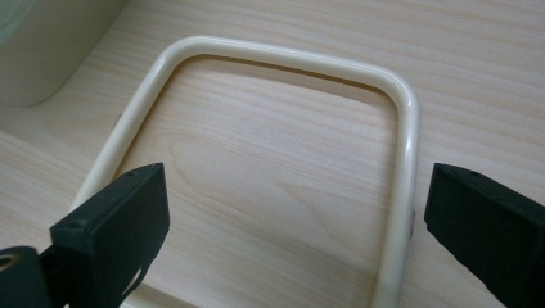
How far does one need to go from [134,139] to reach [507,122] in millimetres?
219

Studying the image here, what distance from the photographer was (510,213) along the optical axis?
0.209ft

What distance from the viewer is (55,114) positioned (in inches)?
7.25

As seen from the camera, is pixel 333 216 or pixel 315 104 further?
pixel 315 104

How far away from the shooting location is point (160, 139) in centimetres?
17.0

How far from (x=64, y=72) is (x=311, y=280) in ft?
0.685

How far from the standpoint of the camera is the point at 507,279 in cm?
6.6

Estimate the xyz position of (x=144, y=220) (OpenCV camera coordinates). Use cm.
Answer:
(-3.4, 1.8, 7.5)

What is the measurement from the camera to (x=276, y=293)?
13.2cm

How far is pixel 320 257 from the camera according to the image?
13.7 centimetres

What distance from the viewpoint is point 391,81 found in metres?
0.158

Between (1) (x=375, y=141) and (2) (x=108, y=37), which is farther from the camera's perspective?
(2) (x=108, y=37)

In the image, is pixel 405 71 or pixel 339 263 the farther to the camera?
pixel 405 71

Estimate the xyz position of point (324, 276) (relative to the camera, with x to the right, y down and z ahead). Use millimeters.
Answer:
(25, 59, 134)

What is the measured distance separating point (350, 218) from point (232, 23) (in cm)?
15.9

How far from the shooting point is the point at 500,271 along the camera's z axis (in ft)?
0.220

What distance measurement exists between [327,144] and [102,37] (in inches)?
7.34
